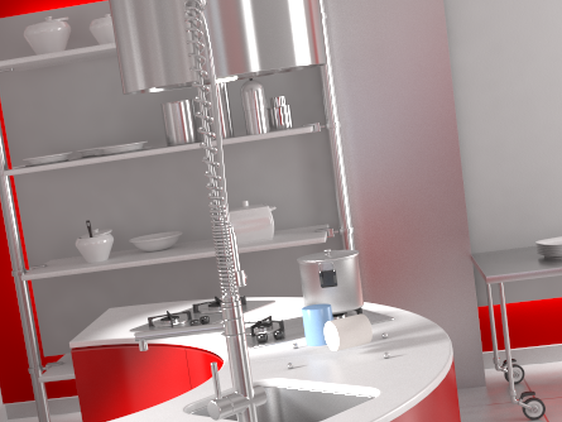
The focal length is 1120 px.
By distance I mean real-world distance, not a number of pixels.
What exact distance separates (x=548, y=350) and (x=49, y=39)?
3053 millimetres

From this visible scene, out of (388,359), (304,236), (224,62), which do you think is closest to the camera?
(388,359)

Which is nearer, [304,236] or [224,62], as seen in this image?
[224,62]

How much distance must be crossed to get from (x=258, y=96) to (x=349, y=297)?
2.08 metres

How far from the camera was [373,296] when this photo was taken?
5735 millimetres

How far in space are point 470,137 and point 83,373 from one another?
8.97 feet

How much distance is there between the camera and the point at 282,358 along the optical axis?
9.85ft

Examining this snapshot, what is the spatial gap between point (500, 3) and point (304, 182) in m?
1.28

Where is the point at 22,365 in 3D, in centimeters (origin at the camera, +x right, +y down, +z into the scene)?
(-148, 88, 629)

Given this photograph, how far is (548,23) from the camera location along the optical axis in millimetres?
5612

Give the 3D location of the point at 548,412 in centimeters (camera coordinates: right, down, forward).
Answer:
(122, 92, 517)

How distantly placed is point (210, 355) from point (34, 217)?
2.82 m

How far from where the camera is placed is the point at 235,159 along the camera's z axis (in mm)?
5782

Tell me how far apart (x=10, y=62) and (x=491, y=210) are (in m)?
2.47

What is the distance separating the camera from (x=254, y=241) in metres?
5.40

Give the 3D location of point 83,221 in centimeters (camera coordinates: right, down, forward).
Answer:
(-104, 6, 587)

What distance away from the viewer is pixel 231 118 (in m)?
5.34

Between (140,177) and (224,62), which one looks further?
(140,177)

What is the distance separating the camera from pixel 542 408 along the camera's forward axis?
16.6 ft

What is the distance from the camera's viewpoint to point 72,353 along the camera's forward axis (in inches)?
144

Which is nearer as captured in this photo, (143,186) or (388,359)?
(388,359)

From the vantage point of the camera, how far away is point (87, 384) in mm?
3658

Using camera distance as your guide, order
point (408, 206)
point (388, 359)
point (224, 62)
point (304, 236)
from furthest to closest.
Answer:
point (408, 206), point (304, 236), point (224, 62), point (388, 359)
